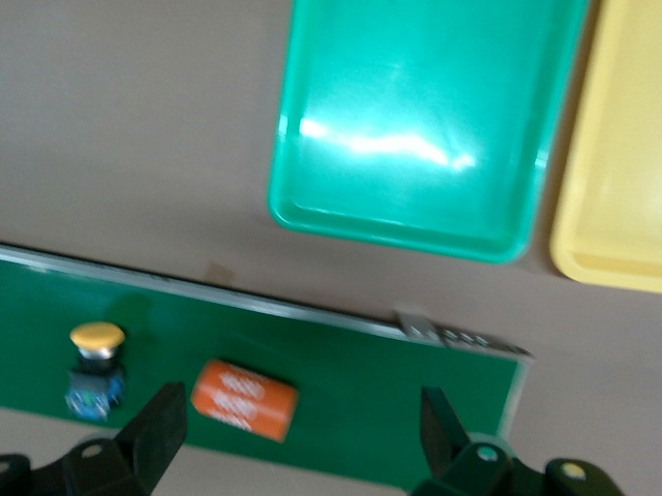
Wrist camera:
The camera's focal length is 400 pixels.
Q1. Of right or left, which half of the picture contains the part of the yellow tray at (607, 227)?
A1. right

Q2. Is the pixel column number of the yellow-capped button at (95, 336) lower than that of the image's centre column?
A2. yes

